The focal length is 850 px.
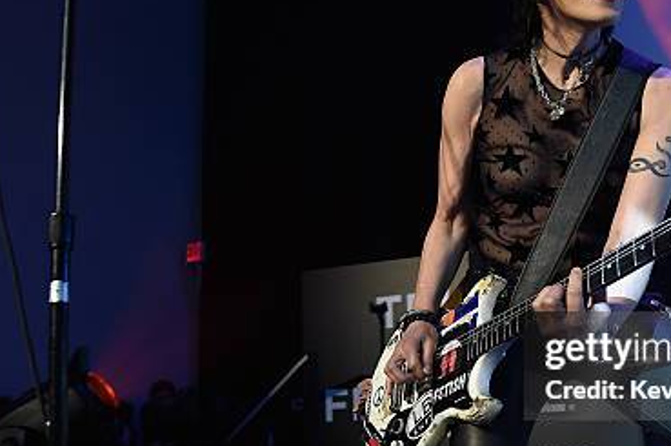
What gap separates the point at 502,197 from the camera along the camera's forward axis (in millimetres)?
2102

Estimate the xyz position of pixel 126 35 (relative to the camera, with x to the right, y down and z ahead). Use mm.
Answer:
(-1674, -1511, 7096)

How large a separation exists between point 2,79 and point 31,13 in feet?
1.81

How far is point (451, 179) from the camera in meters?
2.22

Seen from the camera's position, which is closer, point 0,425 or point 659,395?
point 659,395

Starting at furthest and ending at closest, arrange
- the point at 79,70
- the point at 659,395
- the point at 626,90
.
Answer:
the point at 79,70 > the point at 626,90 > the point at 659,395

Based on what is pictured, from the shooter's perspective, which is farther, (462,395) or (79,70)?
(79,70)

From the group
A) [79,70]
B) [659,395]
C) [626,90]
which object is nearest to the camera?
[659,395]

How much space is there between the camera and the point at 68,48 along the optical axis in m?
1.92

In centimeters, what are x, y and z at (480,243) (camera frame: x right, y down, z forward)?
(38, 5, 215)

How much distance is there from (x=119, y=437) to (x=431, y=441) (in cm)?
374

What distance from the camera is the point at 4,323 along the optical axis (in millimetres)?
5745

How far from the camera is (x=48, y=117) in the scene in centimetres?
620

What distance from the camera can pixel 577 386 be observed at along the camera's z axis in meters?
4.42

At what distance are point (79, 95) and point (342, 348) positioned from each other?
291 centimetres

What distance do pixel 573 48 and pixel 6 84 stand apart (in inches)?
190

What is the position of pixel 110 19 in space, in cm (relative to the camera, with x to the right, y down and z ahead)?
(-177, -161, 698)

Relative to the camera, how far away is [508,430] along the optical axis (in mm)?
1812

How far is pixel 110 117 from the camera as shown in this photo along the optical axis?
6.86 meters

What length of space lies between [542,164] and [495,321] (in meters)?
0.43

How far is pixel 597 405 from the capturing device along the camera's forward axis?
4.47m

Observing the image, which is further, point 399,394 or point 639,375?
point 399,394

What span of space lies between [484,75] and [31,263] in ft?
15.0
